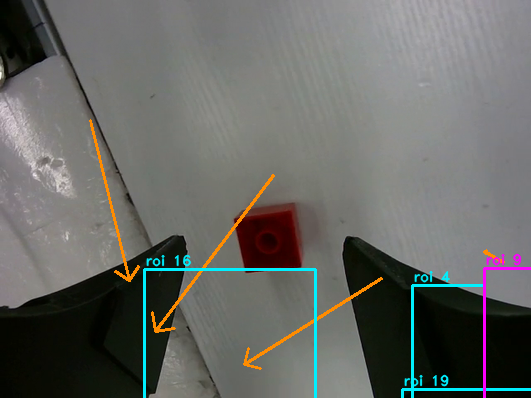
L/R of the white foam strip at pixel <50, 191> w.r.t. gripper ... Left
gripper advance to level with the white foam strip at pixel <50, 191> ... 64 mm
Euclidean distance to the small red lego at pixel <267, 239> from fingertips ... 27 mm
